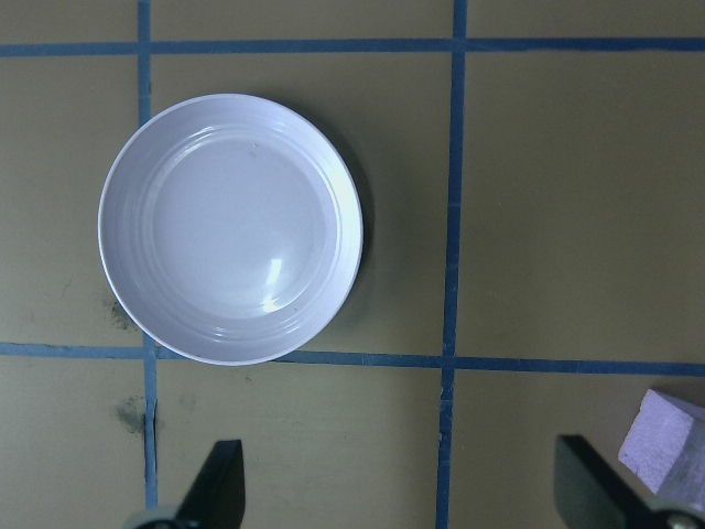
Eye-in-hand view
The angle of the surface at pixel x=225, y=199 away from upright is 88 degrees.
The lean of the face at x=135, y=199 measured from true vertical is 56 degrees.
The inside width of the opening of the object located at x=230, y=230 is 19.1cm.
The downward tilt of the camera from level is 83 degrees.
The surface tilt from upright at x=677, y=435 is 2 degrees.
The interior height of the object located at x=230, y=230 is 2.2cm.
